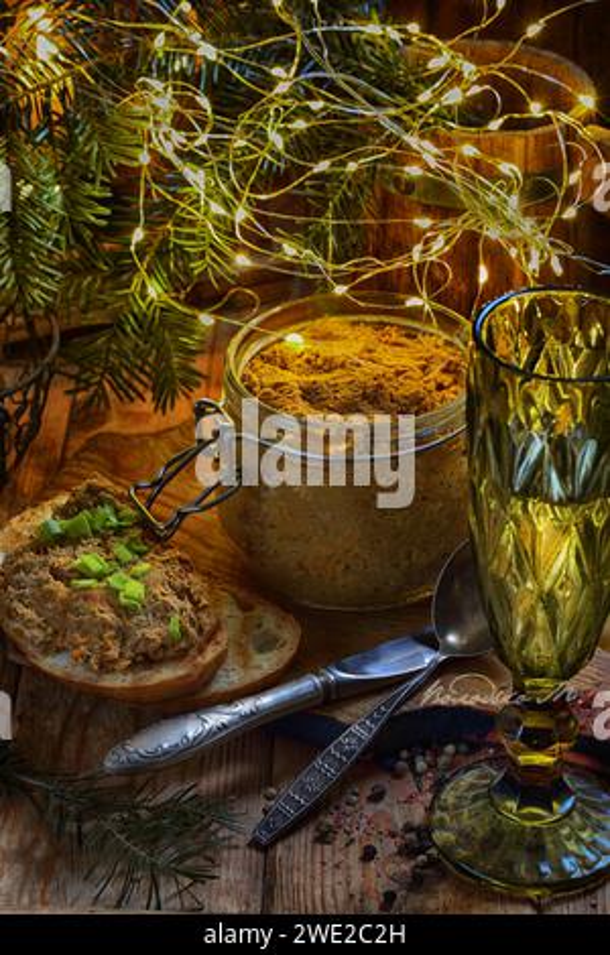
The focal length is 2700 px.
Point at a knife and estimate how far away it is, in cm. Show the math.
Position in the image: (271, 706)
Opposite edges: (104, 767), (434, 645)
Apparent size = sqrt((434 - 104)^2 + (767 - 645)^2) = 352 px
Actual size: about 13.2 cm
Distance = focal length * actual size / apparent size = 2700 * 13.2 / 352 = 101.2 cm
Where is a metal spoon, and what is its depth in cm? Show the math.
Position in the image: (367, 730)
Opposite edges: (263, 846), (476, 582)
Apparent size = sqrt((476 - 263)^2 + (846 - 582)^2) = 339 px
Actual size: about 13.1 cm
Distance = focal length * actual size / apparent size = 2700 * 13.1 / 339 = 104.3 cm
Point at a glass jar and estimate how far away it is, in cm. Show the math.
Position in the image: (350, 517)
Opposite edges: (346, 297), (354, 606)
Apparent size = sqrt((354 - 346)^2 + (606 - 297)^2) = 309 px
Actual size: about 12.1 cm
Distance = focal length * actual size / apparent size = 2700 * 12.1 / 309 = 105.7 cm
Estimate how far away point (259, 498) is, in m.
1.062
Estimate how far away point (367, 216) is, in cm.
119.7
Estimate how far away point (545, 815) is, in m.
0.985
